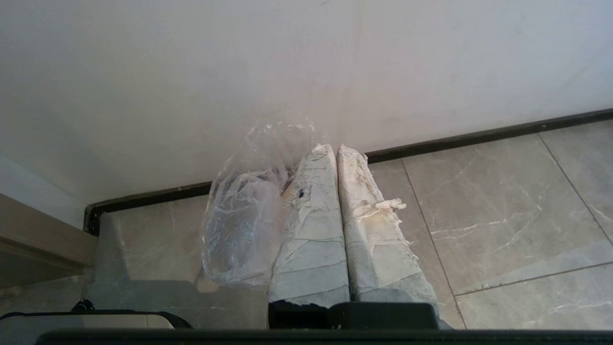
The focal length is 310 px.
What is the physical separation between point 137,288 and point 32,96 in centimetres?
42.8

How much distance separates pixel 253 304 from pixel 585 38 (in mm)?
850

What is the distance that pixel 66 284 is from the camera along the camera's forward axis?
685 millimetres

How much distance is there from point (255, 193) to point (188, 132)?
8.39 inches

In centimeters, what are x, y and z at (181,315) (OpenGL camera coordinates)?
(-26.9, -29.8, -65.2)

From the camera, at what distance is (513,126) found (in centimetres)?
83.7

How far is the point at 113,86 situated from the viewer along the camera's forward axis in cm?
47.9

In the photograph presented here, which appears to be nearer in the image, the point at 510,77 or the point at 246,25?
the point at 246,25

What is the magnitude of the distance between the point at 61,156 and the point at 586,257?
1113 mm

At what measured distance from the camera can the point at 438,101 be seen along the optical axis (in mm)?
678

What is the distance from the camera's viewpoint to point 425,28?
50.4cm

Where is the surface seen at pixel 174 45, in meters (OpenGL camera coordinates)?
(-0.192, 0.184, -0.441)

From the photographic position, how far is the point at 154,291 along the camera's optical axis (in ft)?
2.207

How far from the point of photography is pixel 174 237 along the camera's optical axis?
730 millimetres

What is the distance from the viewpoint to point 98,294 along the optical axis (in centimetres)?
67.5

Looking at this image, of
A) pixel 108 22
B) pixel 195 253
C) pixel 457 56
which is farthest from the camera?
pixel 195 253

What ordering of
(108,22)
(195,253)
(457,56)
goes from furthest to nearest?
(195,253)
(457,56)
(108,22)

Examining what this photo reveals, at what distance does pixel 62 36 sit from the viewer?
0.398m

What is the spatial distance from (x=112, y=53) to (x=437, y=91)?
58.8 cm

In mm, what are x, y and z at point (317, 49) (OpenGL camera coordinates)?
(15, 199, -497)

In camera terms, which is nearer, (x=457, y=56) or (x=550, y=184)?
(x=457, y=56)

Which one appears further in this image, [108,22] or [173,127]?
[173,127]

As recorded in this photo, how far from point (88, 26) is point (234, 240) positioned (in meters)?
0.352
